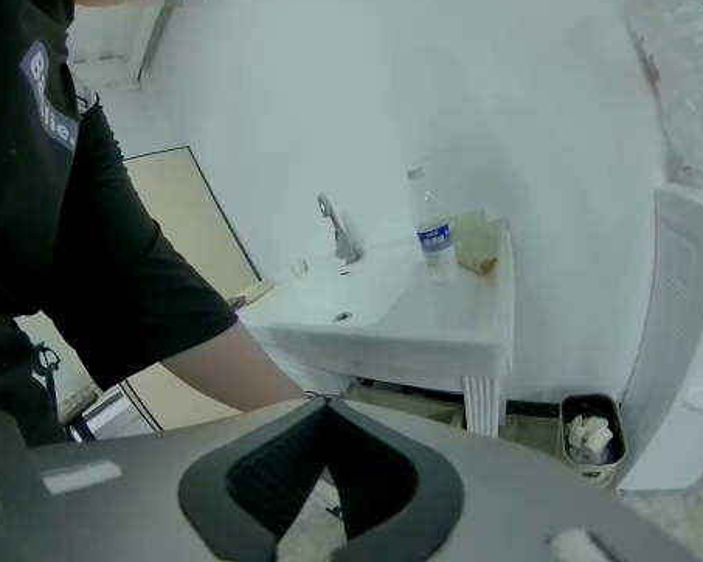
proximity winner the spot at pixel (278,255) vs the spot at pixel (371,441): spot at pixel (371,441)
3D distance between the spot at pixel (278,255) and the spot at pixel (194,346) (centimeters): 99.4
the spot at pixel (488,362) depth from viewpoint (centimeters): 23.7
camera proximity the spot at pixel (194,346) vs the spot at pixel (380,427): spot at pixel (380,427)
